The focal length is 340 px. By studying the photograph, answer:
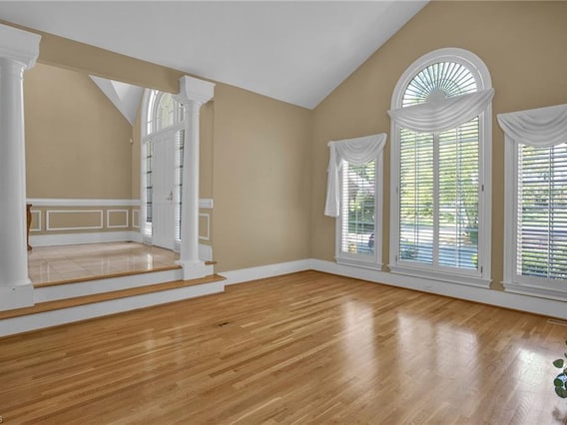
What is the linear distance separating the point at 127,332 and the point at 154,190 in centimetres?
376

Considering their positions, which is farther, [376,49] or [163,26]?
[376,49]

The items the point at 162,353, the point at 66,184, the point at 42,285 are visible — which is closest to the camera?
the point at 162,353

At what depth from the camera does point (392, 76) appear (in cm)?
490

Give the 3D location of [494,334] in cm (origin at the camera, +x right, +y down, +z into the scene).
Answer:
(192, 111, 312)

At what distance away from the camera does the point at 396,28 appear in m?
4.83

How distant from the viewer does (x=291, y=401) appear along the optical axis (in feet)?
6.65

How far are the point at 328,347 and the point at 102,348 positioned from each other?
1.83 metres

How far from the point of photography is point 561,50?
355 cm

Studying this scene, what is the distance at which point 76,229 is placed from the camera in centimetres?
661

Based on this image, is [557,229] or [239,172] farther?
[239,172]

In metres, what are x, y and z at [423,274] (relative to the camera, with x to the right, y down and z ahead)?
(1.86, 0.83, 4.55)

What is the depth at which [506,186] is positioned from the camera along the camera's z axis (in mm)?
3872

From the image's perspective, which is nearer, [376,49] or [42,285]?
[42,285]

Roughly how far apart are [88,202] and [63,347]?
4.72m

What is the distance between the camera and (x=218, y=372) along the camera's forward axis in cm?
235

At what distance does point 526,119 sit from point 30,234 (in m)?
7.69

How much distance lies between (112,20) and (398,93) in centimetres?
363

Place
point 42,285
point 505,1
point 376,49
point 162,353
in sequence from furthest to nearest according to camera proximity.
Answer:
1. point 376,49
2. point 505,1
3. point 42,285
4. point 162,353

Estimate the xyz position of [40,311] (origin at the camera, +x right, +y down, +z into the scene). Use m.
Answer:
(-2.20, 0.90, 3.06)

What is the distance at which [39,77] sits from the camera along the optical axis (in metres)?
6.13

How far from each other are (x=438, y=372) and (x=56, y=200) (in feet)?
22.3

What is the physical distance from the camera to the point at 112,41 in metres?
3.58
